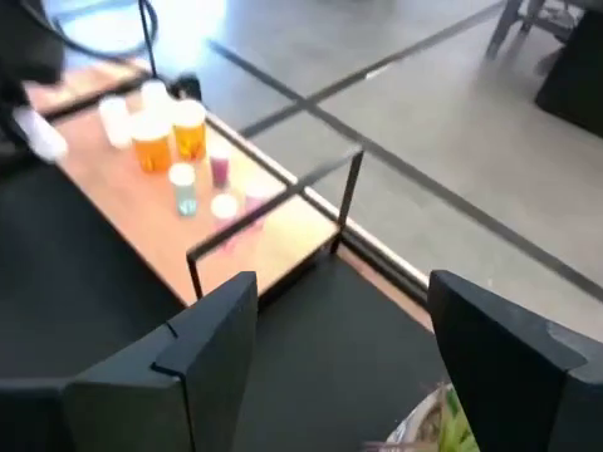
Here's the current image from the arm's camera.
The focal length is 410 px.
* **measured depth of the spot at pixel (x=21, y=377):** 41.3cm
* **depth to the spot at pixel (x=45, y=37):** 34.1cm
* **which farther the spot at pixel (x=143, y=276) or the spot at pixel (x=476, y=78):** The spot at pixel (x=476, y=78)
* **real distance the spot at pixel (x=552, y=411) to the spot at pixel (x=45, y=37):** 41.7cm
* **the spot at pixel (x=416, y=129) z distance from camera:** 209.9cm
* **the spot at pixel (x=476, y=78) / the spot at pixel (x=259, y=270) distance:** 247.7cm
